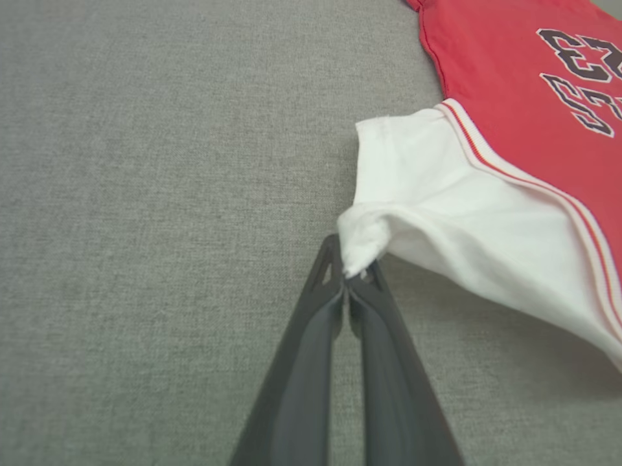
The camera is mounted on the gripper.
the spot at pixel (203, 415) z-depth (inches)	4.5
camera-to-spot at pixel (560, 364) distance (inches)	5.1
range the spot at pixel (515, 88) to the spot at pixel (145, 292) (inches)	10.1
